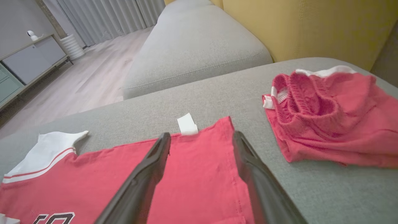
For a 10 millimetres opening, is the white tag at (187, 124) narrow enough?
no

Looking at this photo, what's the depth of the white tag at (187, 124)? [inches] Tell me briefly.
The white tag at (187, 124) lies at roughly 10.0 inches from the camera.

